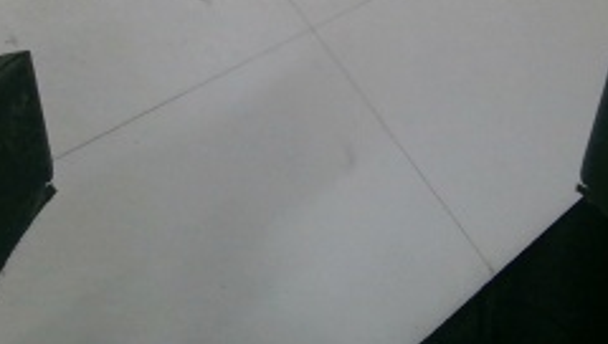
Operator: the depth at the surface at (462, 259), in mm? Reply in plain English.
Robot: 191 millimetres or so.
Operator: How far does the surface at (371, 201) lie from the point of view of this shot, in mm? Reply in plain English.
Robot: Around 188 millimetres.
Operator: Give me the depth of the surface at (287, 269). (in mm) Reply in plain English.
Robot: Roughly 172 millimetres from the viewpoint.
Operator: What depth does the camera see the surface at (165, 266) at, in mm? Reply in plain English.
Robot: About 162 millimetres.
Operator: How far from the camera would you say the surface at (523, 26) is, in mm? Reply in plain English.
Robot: Depth: 235 millimetres.
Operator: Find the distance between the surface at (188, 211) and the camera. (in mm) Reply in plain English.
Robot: Looks like 168 millimetres.
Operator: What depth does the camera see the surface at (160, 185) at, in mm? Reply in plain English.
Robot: The surface at (160, 185) sits about 168 millimetres away.
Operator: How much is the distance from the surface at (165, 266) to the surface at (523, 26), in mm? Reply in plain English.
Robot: It's about 178 millimetres.
